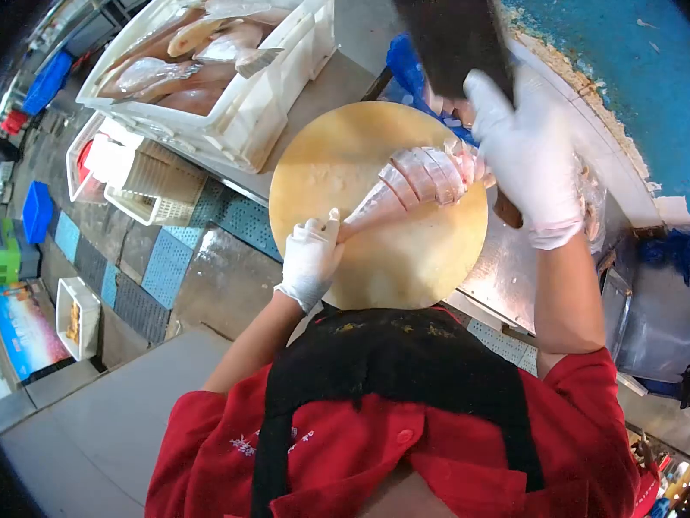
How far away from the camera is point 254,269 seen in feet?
4.329

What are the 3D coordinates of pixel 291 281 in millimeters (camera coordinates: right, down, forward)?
(-74, 31, 367)

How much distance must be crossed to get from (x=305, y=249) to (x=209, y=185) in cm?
116.6

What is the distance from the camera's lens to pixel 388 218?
0.434 meters

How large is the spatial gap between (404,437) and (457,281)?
371mm

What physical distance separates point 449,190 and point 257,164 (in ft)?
1.153

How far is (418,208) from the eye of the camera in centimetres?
43.2

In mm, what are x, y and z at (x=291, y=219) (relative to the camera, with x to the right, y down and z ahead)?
(-92, -68, 450)

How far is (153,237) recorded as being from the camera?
128.3 cm

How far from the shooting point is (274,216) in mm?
449

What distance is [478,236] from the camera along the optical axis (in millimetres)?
465

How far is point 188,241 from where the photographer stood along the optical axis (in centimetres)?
127.0

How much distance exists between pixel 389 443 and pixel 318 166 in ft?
1.380

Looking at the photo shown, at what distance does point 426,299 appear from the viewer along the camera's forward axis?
45.5 cm

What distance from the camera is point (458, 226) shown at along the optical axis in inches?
18.21

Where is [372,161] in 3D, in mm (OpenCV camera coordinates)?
(48, -175, 451)
